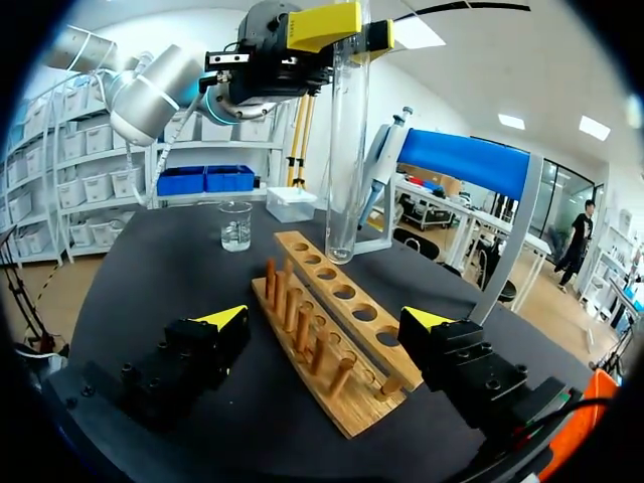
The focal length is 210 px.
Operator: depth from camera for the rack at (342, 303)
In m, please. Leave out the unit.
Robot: 0.171
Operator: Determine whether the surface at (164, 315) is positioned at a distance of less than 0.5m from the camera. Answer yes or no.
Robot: Yes
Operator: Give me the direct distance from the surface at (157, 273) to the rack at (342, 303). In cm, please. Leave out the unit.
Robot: 30.9
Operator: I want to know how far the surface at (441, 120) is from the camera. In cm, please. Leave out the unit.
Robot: 352.6
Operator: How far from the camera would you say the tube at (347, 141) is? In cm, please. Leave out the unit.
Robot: 10.5
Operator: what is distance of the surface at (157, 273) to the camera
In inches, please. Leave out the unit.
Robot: 10.5
